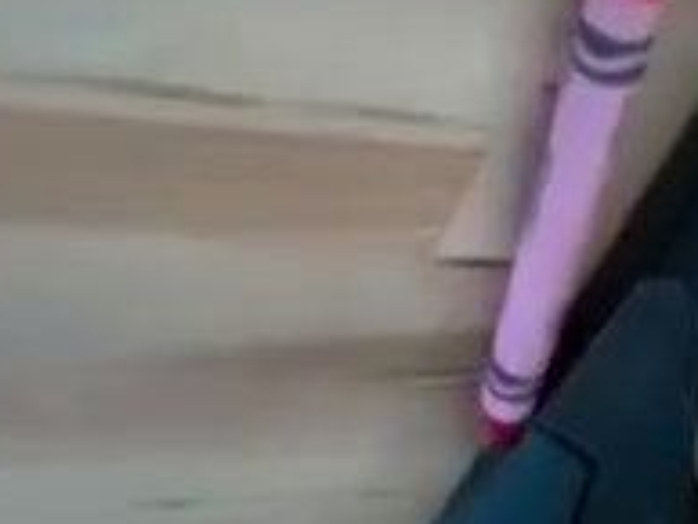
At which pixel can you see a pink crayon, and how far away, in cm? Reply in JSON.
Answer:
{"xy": [573, 189], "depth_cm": 14.5}

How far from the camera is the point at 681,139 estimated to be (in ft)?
0.49

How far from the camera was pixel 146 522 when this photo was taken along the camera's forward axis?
0.19 meters

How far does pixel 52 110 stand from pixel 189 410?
0.187 ft

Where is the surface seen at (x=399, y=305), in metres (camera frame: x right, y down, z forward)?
(0.008, 0.006, 0.165)

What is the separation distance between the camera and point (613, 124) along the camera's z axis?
136 millimetres

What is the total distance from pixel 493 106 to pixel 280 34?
0.03 metres

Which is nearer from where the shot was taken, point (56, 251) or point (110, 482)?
point (56, 251)

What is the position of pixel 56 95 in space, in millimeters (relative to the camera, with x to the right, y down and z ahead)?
(-29, -17, 127)

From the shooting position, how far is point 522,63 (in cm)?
13.6

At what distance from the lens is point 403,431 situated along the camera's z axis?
18.9 cm

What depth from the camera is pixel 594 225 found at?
161 mm

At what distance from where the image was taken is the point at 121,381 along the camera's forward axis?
0.537 feet

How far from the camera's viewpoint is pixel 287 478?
191 millimetres

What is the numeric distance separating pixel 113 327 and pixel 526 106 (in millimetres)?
58

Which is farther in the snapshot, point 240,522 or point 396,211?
point 240,522

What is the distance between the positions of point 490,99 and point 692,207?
33mm
